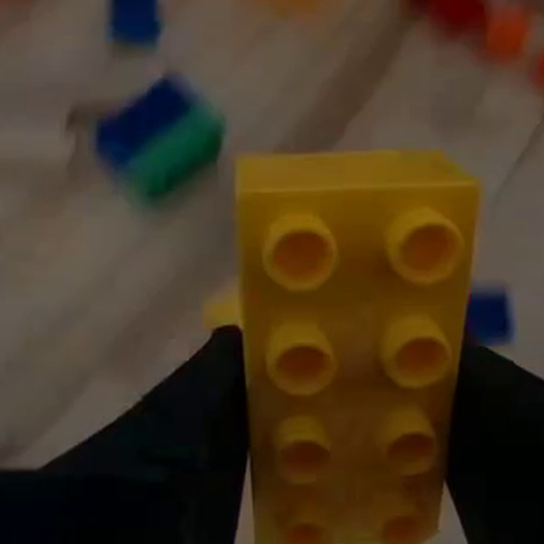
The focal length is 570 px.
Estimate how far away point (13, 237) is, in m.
0.32
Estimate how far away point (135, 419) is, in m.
0.07
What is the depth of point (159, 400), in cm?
7.5
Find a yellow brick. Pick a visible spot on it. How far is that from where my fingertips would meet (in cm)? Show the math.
Where the fingertips would meet: at (344, 359), depth ≈ 11.0 cm
Yellow brick: at (357, 343), depth ≈ 8.2 cm
Ahead = object depth − fingertip depth = 8.2 − 11.0 = -2.8 cm
Right of the fingertips ≈ -0.1 cm
Down from the fingertips ≈ -0.7 cm
Total distance = √(ahead² + right² + down²) = √((-2.8)² + (-0.1)² + (-0.7)²) = 2.9 cm
